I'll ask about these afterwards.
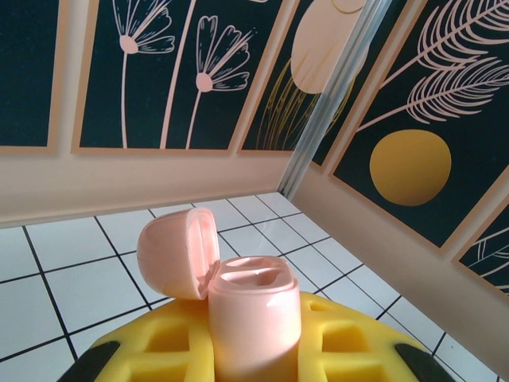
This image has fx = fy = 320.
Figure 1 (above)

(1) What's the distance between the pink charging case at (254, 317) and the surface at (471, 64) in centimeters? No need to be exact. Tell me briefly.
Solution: That's roughly 76 cm.
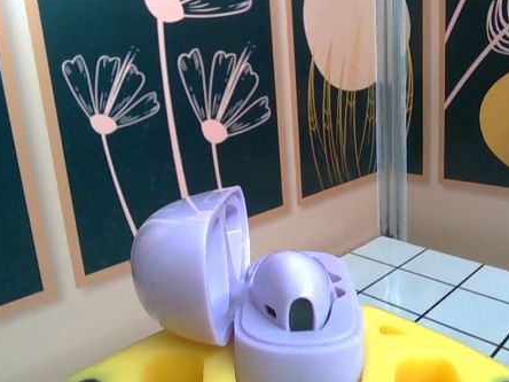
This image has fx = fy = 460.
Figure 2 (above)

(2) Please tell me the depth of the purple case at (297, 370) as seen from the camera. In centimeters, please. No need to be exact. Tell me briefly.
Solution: It's about 6 cm away.
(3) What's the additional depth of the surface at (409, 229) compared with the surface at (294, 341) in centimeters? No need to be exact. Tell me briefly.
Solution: The surface at (409, 229) is 82 cm farther back.
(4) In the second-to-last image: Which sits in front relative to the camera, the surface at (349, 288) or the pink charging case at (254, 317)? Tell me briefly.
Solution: The pink charging case at (254, 317), by the look of it.
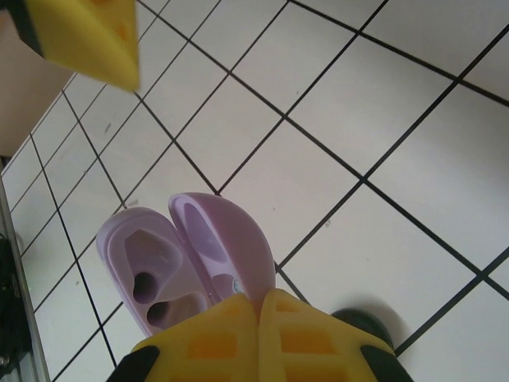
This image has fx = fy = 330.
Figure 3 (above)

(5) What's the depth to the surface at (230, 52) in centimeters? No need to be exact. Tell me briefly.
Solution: Approximately 37 cm.
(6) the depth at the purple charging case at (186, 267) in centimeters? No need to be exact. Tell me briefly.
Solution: The depth is 9 cm.
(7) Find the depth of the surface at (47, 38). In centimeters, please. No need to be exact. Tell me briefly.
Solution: The surface at (47, 38) sits about 11 cm away.
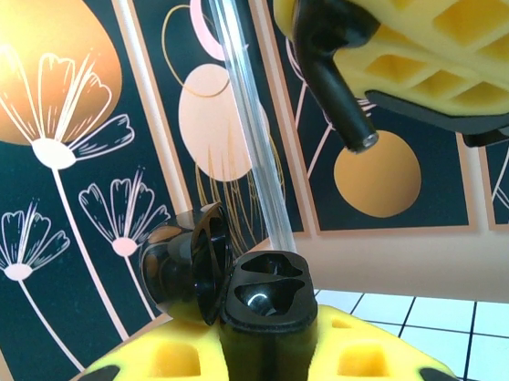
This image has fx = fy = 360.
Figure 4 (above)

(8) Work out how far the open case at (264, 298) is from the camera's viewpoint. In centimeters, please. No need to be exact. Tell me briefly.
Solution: Roughly 8 cm.
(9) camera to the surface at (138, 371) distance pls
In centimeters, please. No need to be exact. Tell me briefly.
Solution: It's roughly 6 cm from the lens.
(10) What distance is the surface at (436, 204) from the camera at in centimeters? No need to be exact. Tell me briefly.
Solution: Roughly 67 cm from the viewpoint.
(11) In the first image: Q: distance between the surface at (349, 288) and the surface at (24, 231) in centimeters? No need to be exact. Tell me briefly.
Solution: Somewhere around 57 cm.
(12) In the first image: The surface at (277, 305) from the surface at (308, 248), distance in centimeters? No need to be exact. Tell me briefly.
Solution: Around 65 cm.
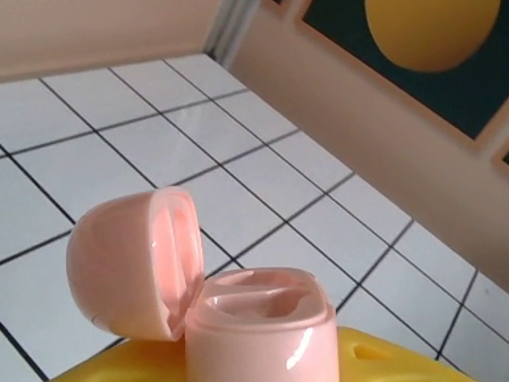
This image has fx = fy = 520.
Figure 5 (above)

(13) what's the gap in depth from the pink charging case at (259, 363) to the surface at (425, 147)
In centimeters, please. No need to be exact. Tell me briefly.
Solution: It's 67 cm deeper.
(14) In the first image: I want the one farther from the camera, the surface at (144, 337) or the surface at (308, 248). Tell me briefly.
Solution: I think the surface at (308, 248).
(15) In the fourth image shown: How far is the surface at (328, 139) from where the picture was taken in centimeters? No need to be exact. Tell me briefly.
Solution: It's about 76 cm away.
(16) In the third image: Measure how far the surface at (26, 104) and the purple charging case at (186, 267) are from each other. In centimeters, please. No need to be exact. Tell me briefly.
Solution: Around 67 cm, point to point.
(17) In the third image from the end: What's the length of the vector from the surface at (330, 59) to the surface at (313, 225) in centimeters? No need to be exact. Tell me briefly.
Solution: That's roughly 16 cm.
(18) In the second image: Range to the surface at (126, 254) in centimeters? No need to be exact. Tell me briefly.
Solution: I'd estimate 56 cm.
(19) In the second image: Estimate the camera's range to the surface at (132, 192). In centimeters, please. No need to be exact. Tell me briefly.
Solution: The surface at (132, 192) sits about 55 cm away.
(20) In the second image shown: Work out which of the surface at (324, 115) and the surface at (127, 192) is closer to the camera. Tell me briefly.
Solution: Going with the surface at (127, 192).
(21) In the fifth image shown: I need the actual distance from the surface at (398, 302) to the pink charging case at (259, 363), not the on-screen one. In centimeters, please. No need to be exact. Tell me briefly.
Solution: ~52 cm
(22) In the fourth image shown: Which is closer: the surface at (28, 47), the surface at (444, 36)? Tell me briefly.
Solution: Going with the surface at (444, 36).
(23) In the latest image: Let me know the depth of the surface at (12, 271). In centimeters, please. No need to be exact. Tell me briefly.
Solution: Around 38 cm.
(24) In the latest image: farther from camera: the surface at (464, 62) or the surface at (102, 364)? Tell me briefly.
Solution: The surface at (464, 62), I'd say.
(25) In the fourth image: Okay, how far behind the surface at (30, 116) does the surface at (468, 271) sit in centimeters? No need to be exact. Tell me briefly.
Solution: That's about 19 cm.
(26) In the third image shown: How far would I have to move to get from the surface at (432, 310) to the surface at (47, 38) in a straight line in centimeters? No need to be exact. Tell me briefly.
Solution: Somewhere around 25 cm.
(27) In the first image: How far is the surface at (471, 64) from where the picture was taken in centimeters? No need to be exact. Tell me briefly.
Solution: Approximately 62 cm.
